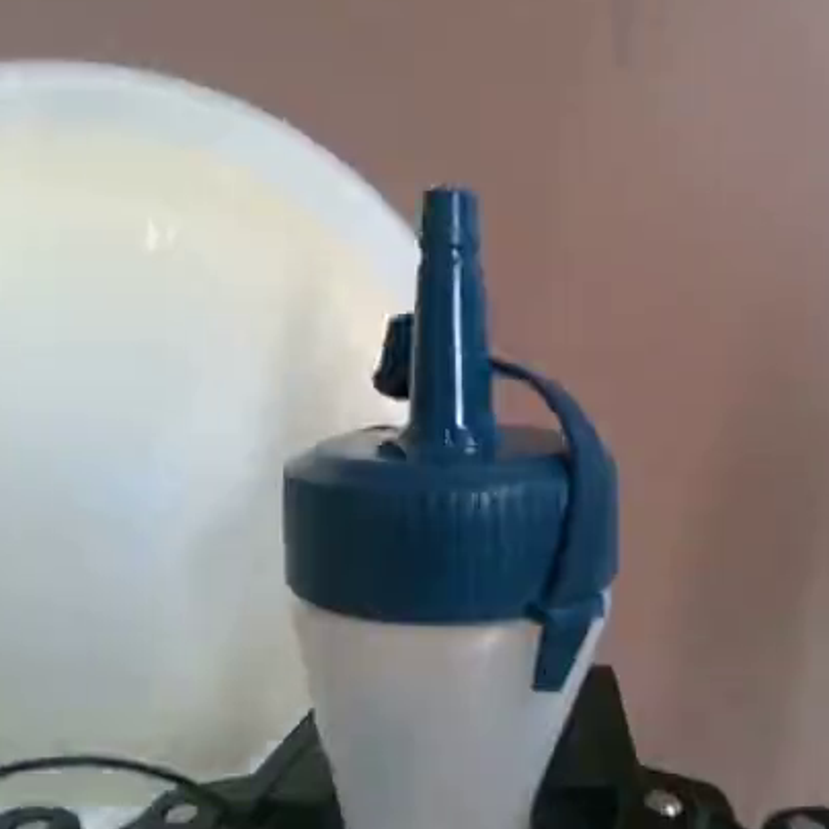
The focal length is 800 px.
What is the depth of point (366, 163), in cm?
23.8
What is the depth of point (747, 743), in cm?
35.8
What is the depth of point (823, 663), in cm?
39.5
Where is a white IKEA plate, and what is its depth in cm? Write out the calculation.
Location: (128, 290)
Edges: (136, 72), (136, 756)
Apparent span = 756 − 72 = 684 px
Physical span ≈ 16.2 cm
Depth = focal length × physical span ÷ apparent span = 800 × 16.2 ÷ 684 = 18.9 cm
